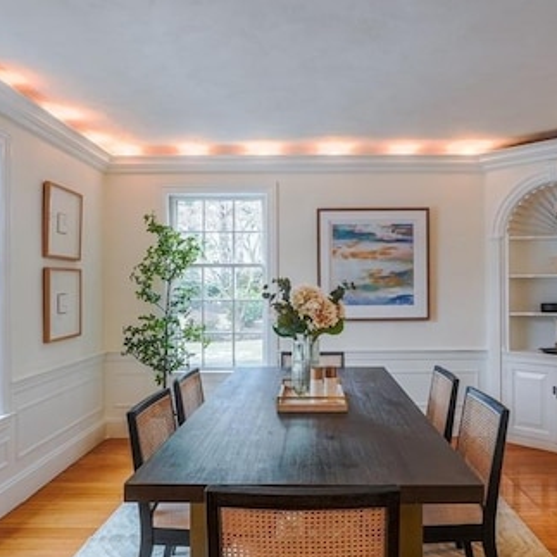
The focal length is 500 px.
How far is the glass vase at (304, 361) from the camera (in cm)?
239.5
